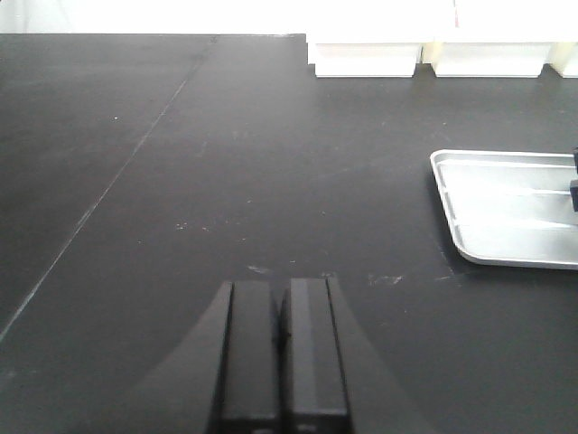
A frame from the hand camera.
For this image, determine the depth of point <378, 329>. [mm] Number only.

275

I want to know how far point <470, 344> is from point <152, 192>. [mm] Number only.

283

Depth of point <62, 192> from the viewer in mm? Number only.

408

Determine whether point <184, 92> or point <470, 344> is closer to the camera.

point <470, 344>

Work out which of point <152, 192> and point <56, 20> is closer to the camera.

point <152, 192>

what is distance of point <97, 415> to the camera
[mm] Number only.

236

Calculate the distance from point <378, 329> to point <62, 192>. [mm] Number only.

304

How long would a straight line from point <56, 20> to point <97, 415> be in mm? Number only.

843

